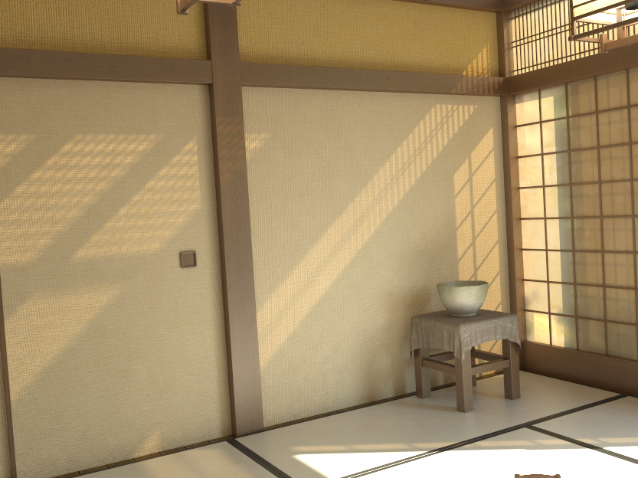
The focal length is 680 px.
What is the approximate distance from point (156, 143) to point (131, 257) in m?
0.70

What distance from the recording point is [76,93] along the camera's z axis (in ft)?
12.7

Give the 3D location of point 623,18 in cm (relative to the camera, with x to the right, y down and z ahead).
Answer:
(84, -60, 186)

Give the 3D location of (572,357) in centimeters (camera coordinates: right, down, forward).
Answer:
(192, 89, 513)

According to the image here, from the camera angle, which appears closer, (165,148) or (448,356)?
(165,148)

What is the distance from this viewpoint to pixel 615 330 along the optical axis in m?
4.85

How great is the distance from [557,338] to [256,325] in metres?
2.47

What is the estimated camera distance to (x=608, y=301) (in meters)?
4.88

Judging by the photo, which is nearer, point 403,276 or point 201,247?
point 201,247

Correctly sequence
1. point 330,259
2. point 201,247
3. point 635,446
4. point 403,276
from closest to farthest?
point 635,446
point 201,247
point 330,259
point 403,276

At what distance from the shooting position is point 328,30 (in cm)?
470

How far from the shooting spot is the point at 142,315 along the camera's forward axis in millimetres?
4073

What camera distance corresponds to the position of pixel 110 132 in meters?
3.97

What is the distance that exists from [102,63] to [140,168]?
635 millimetres

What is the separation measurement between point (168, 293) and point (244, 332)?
1.79 ft

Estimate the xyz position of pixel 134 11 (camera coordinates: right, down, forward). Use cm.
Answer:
(-109, -135, 403)

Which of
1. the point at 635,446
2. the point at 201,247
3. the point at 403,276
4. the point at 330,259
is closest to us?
the point at 635,446

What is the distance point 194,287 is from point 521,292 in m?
2.76

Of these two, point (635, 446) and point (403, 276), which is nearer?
point (635, 446)

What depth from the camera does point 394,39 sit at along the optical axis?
4972mm

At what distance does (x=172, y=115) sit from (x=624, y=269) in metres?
3.24

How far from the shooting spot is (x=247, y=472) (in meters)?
3.70

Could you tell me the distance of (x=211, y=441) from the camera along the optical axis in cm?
426
